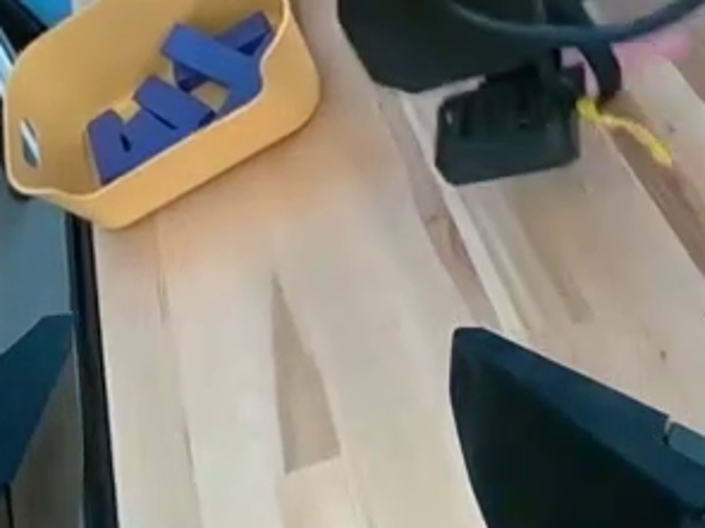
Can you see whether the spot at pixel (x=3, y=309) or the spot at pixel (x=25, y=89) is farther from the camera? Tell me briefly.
the spot at pixel (x=3, y=309)
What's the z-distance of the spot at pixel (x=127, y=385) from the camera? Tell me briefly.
Around 456 mm.
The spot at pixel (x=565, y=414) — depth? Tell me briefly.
81 mm.
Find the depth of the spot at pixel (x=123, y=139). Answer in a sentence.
That's 536 mm.
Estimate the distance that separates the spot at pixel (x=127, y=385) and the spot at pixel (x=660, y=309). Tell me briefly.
289 mm
